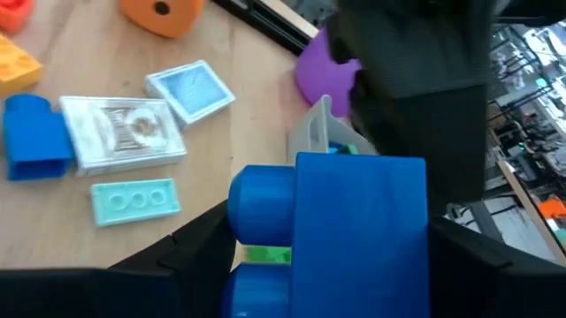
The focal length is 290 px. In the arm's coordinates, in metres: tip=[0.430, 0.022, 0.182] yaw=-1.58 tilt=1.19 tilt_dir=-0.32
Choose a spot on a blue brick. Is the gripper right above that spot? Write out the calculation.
Blue brick: pixel (340, 231)
Spot straight below the gripper: (312, 208)
Offset right in the image ≈ -0.008 m, after correcting for the viewing angle (in raw pixels, the point is right of the landing spot)
Offset up in the image ≈ -0.020 m
Image right, in the arm's axes = (cos(yaw), sin(yaw)) = (cos(-1.58), sin(-1.58)) = (-0.009, -1.000)
Image up, in the arm's axes = (-sin(yaw), cos(yaw)) = (1.000, -0.009)
Move = offset right × image right + offset up × image up = -0.008 × (-0.009, -1.000) + (-0.020) × (1.000, -0.009) = (-0.020, 0.008) m
Goal = tip + move = (0.430, 0.022) + (-0.020, 0.008) = (0.410, 0.030) m
Length of the move = √((-0.020)² + 0.008²) = 0.022 m
Lined up (within 0.02 m)? 0.022 ≥ 0.02, so no
